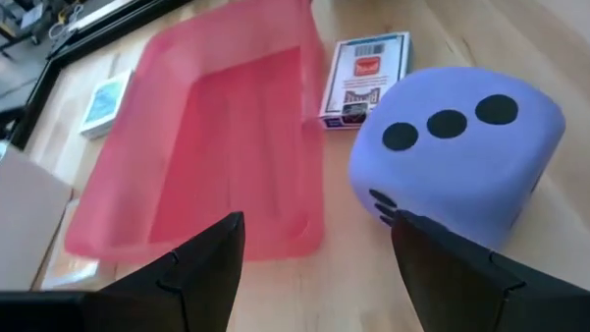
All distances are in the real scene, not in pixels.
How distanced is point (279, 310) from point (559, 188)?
0.191m

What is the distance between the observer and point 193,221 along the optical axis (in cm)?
28.1

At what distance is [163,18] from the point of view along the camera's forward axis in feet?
1.740

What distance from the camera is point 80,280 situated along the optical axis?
0.269m

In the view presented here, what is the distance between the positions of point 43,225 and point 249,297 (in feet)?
0.861

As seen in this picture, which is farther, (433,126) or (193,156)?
(193,156)

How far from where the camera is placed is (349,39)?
32.7 centimetres

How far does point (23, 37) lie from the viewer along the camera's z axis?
324.7 centimetres

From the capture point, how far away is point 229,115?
1.106 ft

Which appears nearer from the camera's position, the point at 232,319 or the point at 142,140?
the point at 232,319

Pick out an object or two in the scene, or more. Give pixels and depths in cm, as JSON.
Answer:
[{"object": "die", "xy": [455, 155], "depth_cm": 13.9}]

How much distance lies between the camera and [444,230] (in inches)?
3.55

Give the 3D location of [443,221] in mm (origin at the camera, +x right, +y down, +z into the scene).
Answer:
(65, 24, 139)

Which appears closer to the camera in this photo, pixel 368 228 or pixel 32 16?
pixel 368 228

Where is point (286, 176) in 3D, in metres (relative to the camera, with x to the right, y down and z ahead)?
(-0.008, 0.009, 0.269)

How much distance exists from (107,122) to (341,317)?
1.182 feet

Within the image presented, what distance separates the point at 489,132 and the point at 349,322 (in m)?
0.134

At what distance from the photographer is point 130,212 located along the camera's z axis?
29.0cm
